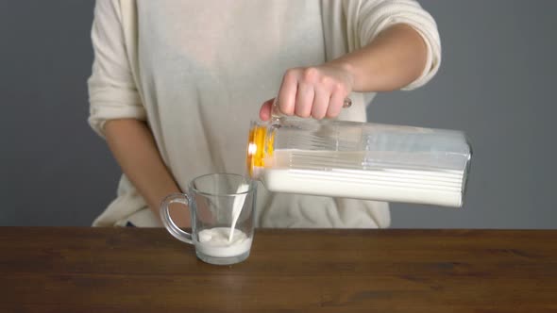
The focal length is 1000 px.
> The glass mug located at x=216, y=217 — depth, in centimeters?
117.9 centimeters.
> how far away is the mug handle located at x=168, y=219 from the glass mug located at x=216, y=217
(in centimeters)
6.1 centimeters.
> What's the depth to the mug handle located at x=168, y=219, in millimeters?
1195 millimeters.
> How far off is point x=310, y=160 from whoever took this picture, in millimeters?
1145 millimeters.
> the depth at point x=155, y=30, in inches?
60.4 inches.
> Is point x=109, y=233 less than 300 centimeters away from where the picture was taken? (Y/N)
Y.
